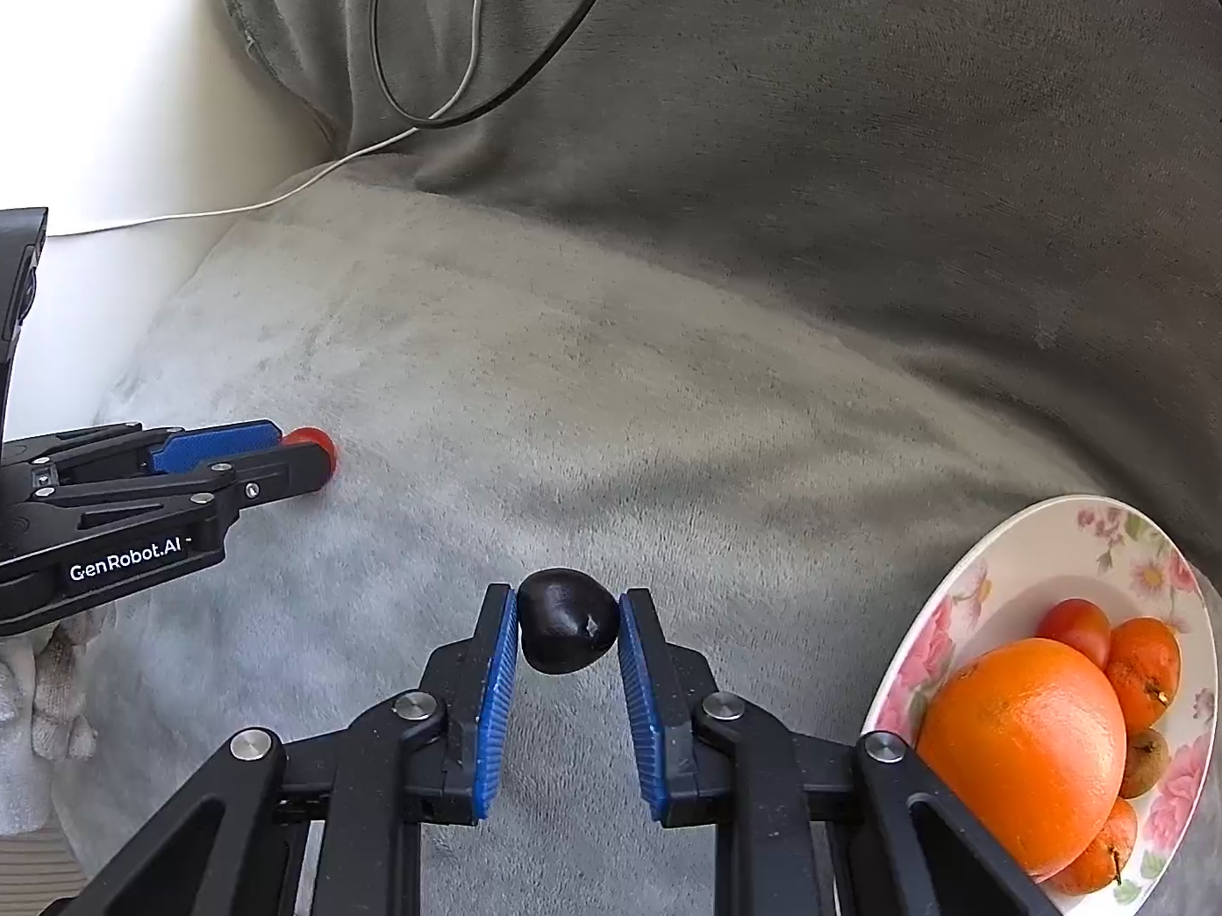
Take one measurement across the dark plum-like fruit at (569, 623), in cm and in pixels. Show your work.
Actual span ≈ 2.4 cm
Edge pixels: (563, 567), (575, 672)
Apparent span = √((575 - 563)² + (672 - 567)²) = 106 px
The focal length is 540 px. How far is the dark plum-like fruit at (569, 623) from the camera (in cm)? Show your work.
Distance = focal length × actual span / apparent span = 540 × 2.4 / 106 = 12.2 cm
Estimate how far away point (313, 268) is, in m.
0.261
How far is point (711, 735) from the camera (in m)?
0.071
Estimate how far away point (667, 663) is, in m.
0.089
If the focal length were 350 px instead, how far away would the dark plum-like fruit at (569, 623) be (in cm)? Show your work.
Distance = focal length × actual span / apparent span = 350 × 2.4 / 106 = 7.9 cm
